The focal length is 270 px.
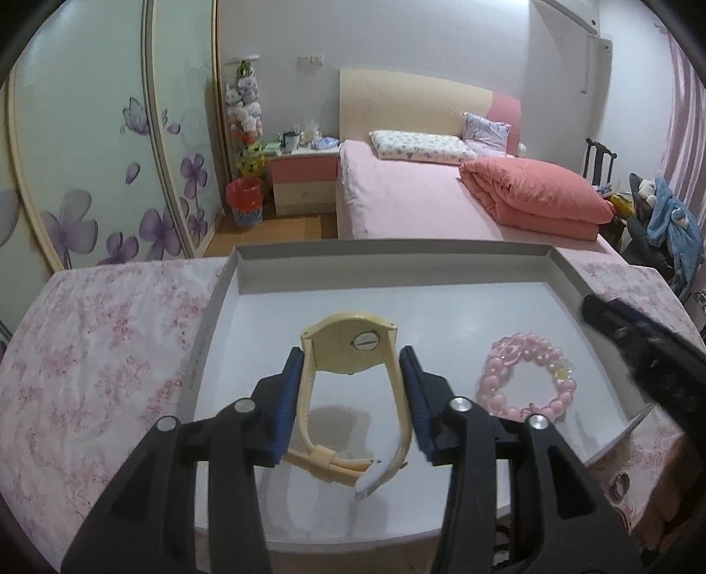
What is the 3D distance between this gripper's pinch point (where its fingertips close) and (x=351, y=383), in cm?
4.0

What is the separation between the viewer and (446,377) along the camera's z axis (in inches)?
6.47

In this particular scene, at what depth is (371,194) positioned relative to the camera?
110.2cm

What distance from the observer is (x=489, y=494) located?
0.039m

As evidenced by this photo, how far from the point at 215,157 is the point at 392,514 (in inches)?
81.19

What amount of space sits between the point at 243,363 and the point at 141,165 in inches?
49.19

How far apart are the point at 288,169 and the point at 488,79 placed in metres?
1.717

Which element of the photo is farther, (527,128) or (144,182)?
(527,128)

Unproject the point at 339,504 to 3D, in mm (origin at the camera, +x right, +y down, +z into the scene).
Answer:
(-7, 109, 104)

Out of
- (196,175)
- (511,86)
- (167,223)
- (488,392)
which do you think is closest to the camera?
(488,392)

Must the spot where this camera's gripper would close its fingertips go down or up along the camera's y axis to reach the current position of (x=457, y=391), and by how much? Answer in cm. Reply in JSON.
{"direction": "down", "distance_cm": 3.2}

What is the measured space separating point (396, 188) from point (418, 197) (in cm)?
12.2

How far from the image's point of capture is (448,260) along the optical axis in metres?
0.234

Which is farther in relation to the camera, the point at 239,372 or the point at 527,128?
the point at 527,128

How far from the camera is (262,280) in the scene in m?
0.219

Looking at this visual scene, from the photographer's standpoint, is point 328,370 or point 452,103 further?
point 452,103

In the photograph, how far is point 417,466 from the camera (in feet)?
0.397

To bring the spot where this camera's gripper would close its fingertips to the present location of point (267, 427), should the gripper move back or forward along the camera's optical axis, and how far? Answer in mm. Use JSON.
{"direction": "back", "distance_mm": 64}

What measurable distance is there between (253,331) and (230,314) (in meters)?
0.024

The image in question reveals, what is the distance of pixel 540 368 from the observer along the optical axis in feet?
0.524

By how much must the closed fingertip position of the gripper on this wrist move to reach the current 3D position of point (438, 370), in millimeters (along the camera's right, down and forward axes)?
(58, 20, 38)

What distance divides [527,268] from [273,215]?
1834 millimetres

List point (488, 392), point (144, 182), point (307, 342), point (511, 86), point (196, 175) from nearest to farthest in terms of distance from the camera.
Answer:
point (307, 342) < point (488, 392) < point (144, 182) < point (196, 175) < point (511, 86)

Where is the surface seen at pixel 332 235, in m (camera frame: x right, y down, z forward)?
(-0.120, -0.325, 1.648)

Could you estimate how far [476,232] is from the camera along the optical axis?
92.2 centimetres

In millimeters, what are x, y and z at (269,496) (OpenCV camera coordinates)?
(-43, 108, 105)

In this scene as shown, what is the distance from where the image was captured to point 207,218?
156.4cm
